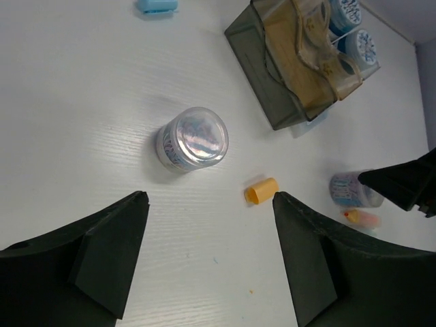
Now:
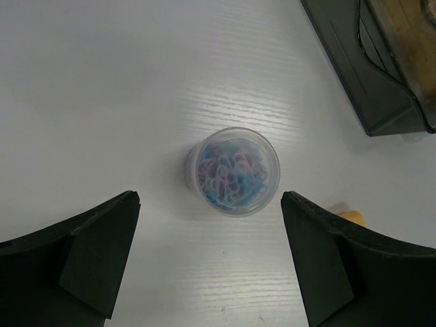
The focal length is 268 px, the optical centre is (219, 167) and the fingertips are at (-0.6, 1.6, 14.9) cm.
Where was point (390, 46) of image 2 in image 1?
[281, 74]
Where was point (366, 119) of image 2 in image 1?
[272, 119]
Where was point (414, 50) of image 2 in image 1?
[294, 78]
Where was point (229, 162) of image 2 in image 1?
[194, 131]
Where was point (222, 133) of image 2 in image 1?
[189, 111]
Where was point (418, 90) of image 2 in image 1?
[300, 102]
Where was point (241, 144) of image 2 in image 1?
[201, 119]
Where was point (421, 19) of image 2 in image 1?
[296, 59]
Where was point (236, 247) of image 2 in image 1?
[193, 206]
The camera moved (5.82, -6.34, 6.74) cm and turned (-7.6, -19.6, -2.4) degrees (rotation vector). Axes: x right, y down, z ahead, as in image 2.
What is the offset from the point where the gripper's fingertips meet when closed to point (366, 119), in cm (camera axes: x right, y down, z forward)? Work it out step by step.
In image 1: (272, 119)
Lens distortion: small
With the camera's turn undone = (272, 119) rotated by (7.6, 19.6, 2.4) degrees = (386, 76)
Shift in y = 76 - 119 = -43 px
Pixels from centre = 76 - 167 = -91 px
Depth = (focal length · move down - pixels from centre · move ahead) / shift = (268 · (-6.34) - (-91) · 6.74) / (-43) = (-1699.12 - (-613.34)) / (-43) = -1085.78 / (-43) = 25.3 cm
Right of the camera = (x - centre x) · depth / focal length = (366 - 219) · 25.3 / 268 = 13.9 cm
Down from the camera = (y - centre y) · depth / focal length = (119 - 167) · 25.3 / 268 = -4.5 cm
From the fingertips = (right, down, depth) - fingertips = (13.9, -4.5, 25.3) - (-0.6, 1.6, 14.9) = (14.5, -6.1, 10.4) cm
Would closing now pinch that exact spot? no
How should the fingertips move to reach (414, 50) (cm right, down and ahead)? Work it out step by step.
In image 1: (294, 78)
Lens distortion: small
With the camera's turn undone = (294, 78) rotated by (7.6, 19.6, 2.4) degrees = (423, 21)
Shift in y = 21 - 50 = -29 px
Pixels from centre = 21 - 167 = -146 px
Depth = (focal length · move down - pixels from centre · move ahead) / shift = (268 · (-6.34) - (-146) · 6.74) / (-29) = (-1699.12 - (-984.04)) / (-29) = -715.08 / (-29) = 24.7 cm
Right of the camera ≈ 18.2 cm
Down from the camera ≈ -11.0 cm
From the fingertips = (right, down, depth) - fingertips = (18.2, -11.0, 24.7) - (-0.6, 1.6, 14.9) = (18.8, -12.6, 9.8) cm
Would closing now pinch that exact spot? no
